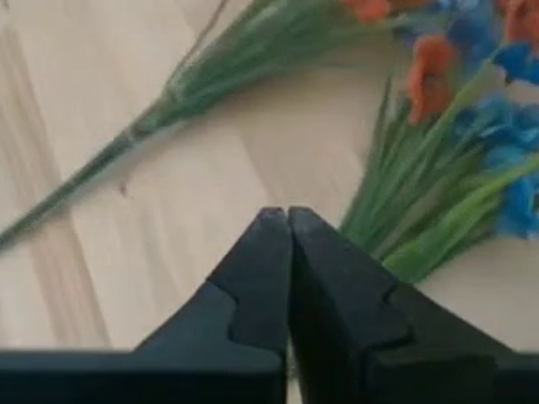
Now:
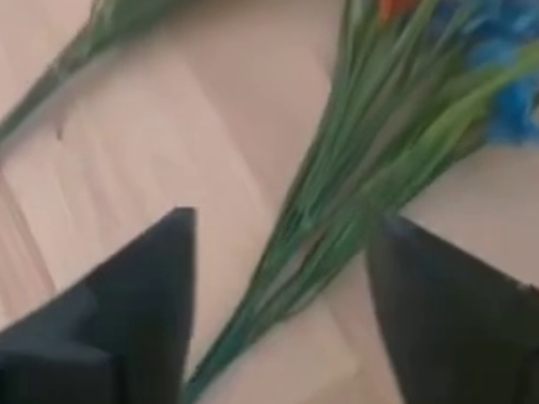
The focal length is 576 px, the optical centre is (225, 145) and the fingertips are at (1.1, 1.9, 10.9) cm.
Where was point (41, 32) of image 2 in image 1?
[118, 102]
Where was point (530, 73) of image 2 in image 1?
[537, 176]
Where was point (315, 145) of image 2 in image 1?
[347, 221]
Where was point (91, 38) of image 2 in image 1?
[161, 111]
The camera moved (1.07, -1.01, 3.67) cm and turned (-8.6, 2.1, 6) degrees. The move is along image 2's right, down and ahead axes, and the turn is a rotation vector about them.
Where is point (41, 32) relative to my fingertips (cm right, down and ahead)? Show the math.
In image 1: (118, 102)
Lens distortion: small
Corrected for the turn = (118, 102) rotated by (8.6, -2.1, -6) degrees = (85, 26)
Shift in x = 85 − 41 = 44 px
Pixels from centre = 85 − 225 = -140 px
Depth = (focal length × move right − pixels from centre × move ahead) / shift = (576 × 1.07 − (-140) × 3.67) / 44 = (616.32 − (-513.8)) / 44 = 1130.12 / 44 = 25.7 cm
Right of the camera = (x − centre x) × depth / focal length = (41 − 225) × 25.7 / 576 = -8.2 cm
Down from the camera = (y − centre y) × depth / focal length = (32 − 145) × 25.7 / 576 = -5.0 cm
Offset = (right, down, depth) − fingertips = (-8.2, -5.0, 25.7) − (1.1, 1.9, 10.9) = (-9.3, -6.9, 14.8) cm
If I closed now, would that point be between the fingertips? no
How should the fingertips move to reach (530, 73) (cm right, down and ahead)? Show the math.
In image 1: (537, 176)
Lens distortion: small
Corrected for the turn = (537, 176) rotated by (8.6, -2.1, -6) degrees = (509, 58)
Shift in x = 509 − 530 = -21 px
Pixels from centre = 509 − 225 = 284 px
Depth = (focal length × move right − pixels from centre × move ahead) / shift = (576 × 1.07 − 284 × 3.67) / (-21) = (616.32 − 1042.28) / (-21) = -425.96 / (-21) = 20.3 cm
Right of the camera = (x − centre x) × depth / focal length = (530 − 225) × 20.3 / 576 = 10.7 cm
Down from the camera = (y − centre y) × depth / focal length = (73 − 145) × 20.3 / 576 = -2.5 cm
Offset = (right, down, depth) − fingertips = (10.7, -2.5, 20.3) − (1.1, 1.9, 10.9) = (9.6, -4.4, 9.4) cm
If I closed now, would that point be between the fingertips? no
